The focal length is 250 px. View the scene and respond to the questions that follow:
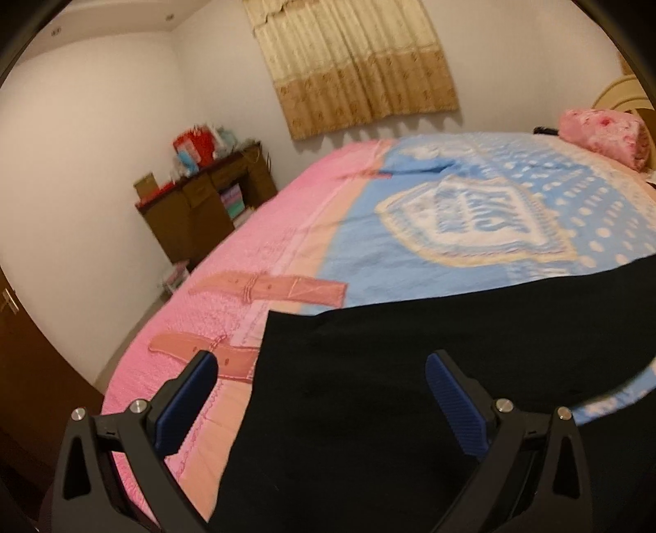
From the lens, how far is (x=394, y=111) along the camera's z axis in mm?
1629

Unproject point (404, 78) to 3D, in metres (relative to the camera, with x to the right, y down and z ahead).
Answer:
(0.659, -1.588, 1.411)

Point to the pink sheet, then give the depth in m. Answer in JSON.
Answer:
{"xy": [197, 295], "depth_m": 0.370}

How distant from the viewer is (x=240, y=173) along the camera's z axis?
191.6 centimetres

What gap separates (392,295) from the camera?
11.14 inches

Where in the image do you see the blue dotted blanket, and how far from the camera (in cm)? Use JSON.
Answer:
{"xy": [472, 213], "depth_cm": 36.1}

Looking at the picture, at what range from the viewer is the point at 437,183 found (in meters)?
0.49

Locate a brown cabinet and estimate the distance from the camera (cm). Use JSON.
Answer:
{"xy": [205, 205], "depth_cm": 156.3}

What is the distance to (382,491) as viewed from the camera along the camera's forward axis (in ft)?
0.38

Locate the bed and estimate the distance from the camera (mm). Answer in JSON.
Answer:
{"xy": [287, 230], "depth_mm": 435}

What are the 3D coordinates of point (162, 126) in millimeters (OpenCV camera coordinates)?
(-1467, -1421, 1653)

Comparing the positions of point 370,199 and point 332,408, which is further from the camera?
point 370,199

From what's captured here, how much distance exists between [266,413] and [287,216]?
0.38 metres

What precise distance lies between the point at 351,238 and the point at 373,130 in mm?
1942

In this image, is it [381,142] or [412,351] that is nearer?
[412,351]

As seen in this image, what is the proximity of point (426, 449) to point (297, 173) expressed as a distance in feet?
8.14

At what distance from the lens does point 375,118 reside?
171.9cm

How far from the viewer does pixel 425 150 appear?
759 mm

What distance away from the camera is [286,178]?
2.37 m

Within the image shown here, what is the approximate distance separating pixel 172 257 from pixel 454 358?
2109mm

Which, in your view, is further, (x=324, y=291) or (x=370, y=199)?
(x=370, y=199)
